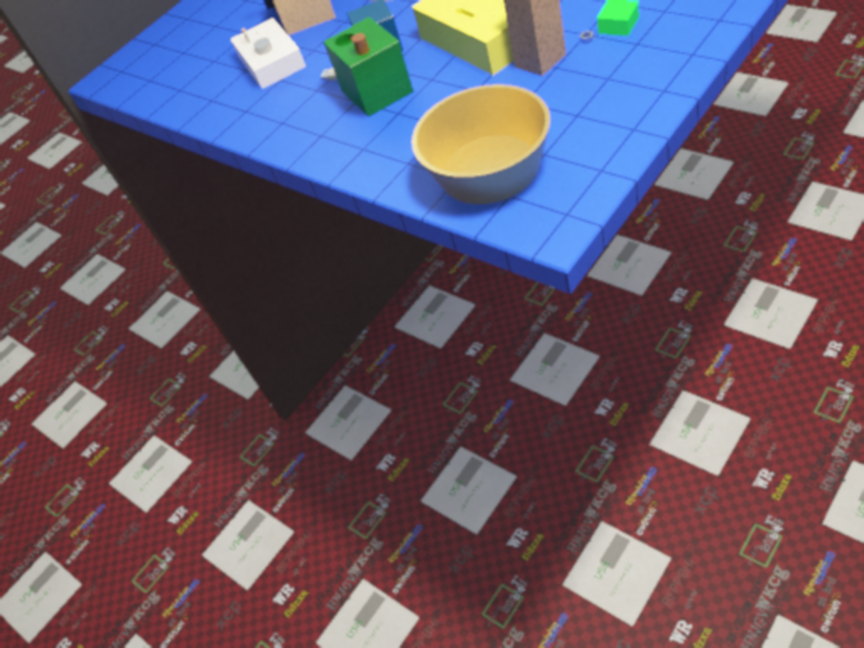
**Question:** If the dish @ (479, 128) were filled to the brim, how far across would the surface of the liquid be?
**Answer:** 11.8cm.

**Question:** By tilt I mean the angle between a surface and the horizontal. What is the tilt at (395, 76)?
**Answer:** 90°.

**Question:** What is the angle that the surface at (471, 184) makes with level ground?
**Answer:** 73°.

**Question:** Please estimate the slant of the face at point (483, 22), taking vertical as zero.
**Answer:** 90°.

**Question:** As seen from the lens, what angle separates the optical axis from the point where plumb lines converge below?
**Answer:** 41°.

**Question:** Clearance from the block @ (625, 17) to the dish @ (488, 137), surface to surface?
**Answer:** 16.0cm.

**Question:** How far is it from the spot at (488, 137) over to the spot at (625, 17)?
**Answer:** 19.8cm.

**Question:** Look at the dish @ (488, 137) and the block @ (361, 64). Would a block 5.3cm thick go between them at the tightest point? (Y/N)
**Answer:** Y.

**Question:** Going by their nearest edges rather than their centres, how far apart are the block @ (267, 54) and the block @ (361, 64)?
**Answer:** 7.9cm.

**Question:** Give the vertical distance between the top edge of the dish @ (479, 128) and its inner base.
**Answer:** 4.5cm.

